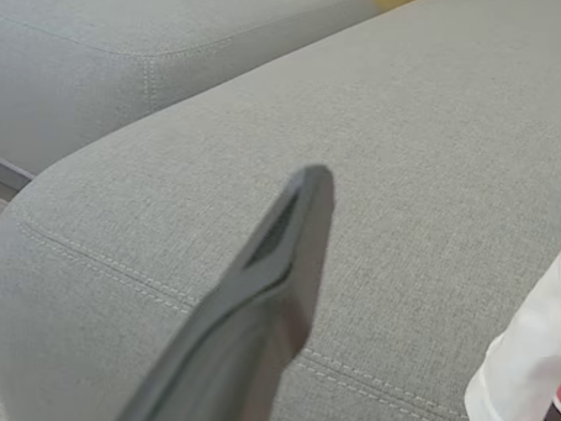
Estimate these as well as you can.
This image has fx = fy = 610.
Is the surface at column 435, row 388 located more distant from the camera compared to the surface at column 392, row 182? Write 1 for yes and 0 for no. 0
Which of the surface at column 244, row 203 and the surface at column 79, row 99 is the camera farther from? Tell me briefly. Looks like the surface at column 79, row 99.
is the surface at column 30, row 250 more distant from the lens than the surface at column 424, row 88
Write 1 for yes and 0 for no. 0
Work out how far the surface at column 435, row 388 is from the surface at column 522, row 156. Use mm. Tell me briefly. Roughly 241 mm in a straight line.
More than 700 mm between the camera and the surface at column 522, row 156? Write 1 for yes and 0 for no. 0
